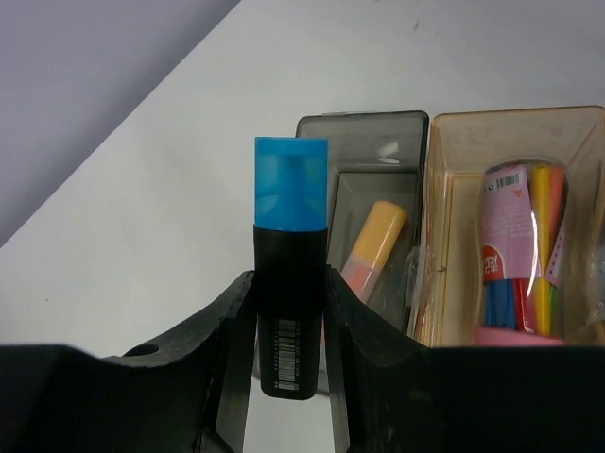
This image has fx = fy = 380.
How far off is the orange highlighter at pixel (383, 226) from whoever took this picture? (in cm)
24.3 centimeters

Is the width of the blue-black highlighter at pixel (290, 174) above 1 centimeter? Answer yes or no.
yes

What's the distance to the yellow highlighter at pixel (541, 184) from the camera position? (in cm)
19.6 centimeters

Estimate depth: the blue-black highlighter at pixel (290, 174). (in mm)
124 millimeters

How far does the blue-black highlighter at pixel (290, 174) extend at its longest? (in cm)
9.6 centimeters

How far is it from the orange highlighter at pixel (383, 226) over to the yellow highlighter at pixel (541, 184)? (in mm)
91 millimeters

